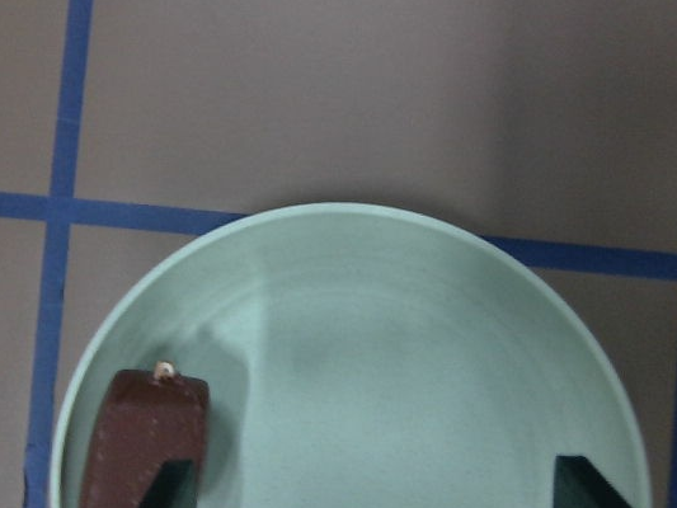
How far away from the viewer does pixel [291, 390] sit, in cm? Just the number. 21.7
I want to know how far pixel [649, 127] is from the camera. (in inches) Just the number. 8.5
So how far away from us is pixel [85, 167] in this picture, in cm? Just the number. 22.7
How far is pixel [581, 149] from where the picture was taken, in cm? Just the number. 21.7
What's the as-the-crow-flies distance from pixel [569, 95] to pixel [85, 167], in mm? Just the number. 185
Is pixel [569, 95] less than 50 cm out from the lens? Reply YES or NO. YES
